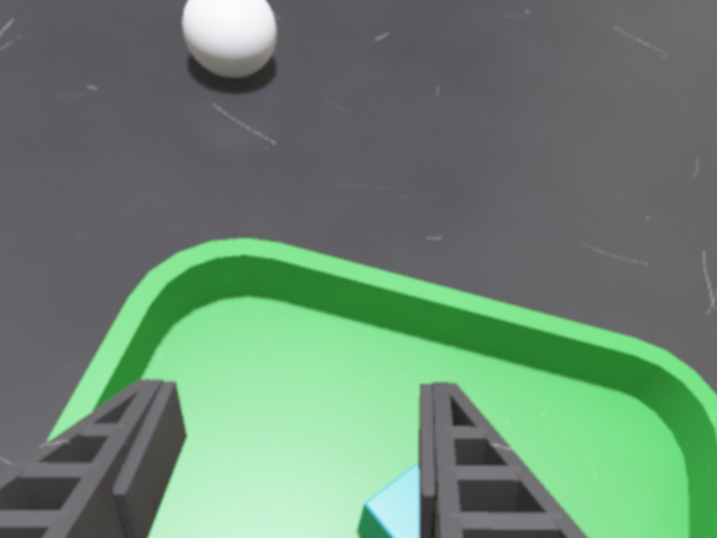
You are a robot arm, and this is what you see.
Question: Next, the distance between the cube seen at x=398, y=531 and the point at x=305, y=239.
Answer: Around 14.2 centimetres.

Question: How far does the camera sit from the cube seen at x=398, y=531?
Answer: That's 20.8 centimetres.

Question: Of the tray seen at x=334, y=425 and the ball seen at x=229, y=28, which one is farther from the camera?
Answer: The ball is the farther one.

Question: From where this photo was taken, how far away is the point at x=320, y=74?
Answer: 38.1 centimetres or so.

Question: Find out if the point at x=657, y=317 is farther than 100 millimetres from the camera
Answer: Yep.

